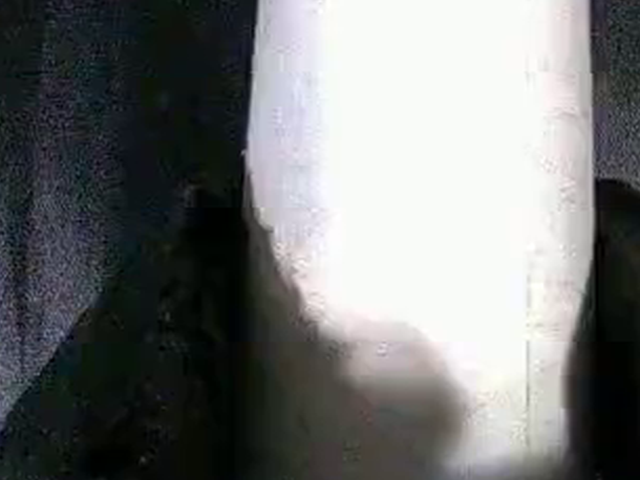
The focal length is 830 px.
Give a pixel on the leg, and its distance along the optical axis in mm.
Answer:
[422, 15], 82 mm

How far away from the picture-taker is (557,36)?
0.084 m

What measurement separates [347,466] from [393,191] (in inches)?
1.02

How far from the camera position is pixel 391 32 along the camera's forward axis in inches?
3.23

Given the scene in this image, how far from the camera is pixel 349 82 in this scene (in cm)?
8.3

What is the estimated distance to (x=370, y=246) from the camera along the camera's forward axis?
80 millimetres

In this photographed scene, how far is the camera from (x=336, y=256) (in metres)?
0.081

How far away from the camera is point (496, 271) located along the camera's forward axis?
0.080 m

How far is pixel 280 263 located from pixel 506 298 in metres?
0.023

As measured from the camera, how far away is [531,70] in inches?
3.25

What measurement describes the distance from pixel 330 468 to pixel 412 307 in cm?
1.7

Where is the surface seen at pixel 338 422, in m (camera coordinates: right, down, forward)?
(0.002, 0.017, 0.080)

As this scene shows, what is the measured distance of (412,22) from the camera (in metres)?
0.082

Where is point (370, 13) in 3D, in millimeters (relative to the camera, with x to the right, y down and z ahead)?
(5, -23, 83)
